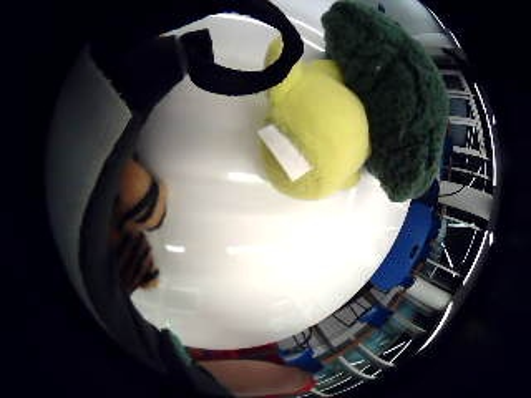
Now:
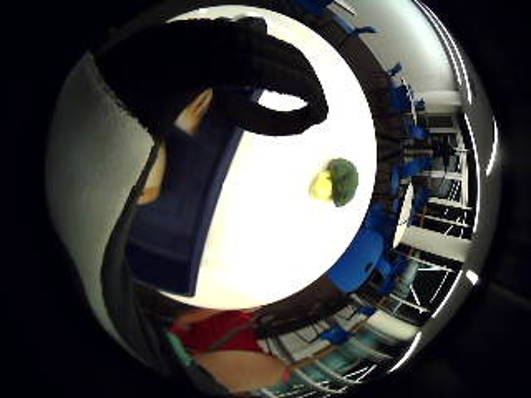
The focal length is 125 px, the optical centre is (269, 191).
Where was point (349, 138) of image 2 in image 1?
out of view
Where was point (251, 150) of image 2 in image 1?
out of view
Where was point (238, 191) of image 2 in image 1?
out of view
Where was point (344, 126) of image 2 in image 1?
out of view
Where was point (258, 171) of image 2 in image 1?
out of view
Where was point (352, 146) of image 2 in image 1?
out of view
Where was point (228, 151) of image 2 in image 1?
moved
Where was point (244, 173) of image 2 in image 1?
out of view
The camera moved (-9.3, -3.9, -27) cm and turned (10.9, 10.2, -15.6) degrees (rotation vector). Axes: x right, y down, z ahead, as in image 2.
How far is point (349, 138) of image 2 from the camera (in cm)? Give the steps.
In image 1: out of view, so can't triangulate
Depth by eye ≈ 37.6 cm
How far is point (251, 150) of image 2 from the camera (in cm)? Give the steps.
In image 1: out of view, so can't triangulate
Depth by eye ≈ 25.6 cm
